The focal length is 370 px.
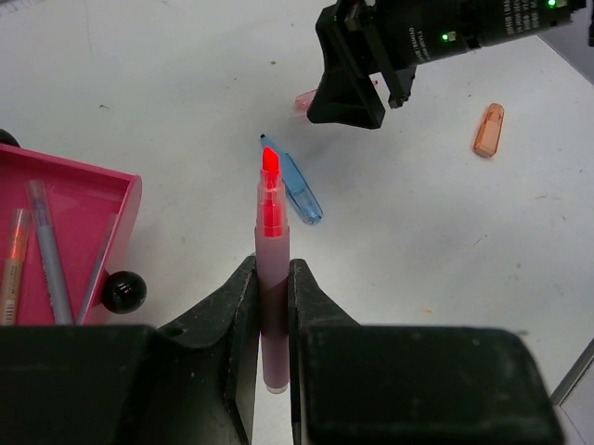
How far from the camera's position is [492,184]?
44.2 cm

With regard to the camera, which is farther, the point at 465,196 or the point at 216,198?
the point at 465,196

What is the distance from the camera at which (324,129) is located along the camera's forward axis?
0.431 m

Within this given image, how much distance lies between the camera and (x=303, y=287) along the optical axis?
0.108 meters

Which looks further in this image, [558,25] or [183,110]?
[183,110]

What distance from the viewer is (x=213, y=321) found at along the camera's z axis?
83 mm

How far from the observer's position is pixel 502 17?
219 mm

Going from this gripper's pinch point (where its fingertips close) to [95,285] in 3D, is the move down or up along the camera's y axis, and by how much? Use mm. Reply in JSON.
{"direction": "down", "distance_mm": 22}

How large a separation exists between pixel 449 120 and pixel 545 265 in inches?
8.22

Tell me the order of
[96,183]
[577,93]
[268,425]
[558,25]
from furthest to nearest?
[577,93]
[268,425]
[96,183]
[558,25]

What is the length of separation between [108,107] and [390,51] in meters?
0.303

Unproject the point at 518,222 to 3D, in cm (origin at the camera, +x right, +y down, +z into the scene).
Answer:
(27.1, -0.5, 42.9)

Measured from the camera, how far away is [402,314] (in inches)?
14.49

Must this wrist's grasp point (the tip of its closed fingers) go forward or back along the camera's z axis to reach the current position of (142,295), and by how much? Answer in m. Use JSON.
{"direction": "forward", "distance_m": 0.110}

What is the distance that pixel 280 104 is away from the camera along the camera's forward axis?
1.421ft

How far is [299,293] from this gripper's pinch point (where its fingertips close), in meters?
0.047

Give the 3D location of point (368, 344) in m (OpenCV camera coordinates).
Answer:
(0.007, 0.011, 0.033)

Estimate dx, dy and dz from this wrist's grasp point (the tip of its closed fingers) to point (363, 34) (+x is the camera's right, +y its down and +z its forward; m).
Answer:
(0.057, -0.152, 0.106)

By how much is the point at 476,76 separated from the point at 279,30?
0.913 feet

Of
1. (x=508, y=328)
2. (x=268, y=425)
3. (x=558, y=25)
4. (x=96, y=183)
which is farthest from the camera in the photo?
(x=508, y=328)

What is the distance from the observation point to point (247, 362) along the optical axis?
0.318ft

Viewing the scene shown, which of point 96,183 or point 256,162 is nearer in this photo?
point 96,183

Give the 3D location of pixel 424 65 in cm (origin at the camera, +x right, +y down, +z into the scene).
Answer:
(18.3, -21.9, 49.3)

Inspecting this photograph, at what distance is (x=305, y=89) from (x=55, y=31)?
11.78 inches

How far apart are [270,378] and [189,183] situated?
0.905 feet

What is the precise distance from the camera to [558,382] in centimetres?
36.9

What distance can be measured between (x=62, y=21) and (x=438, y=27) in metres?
0.425
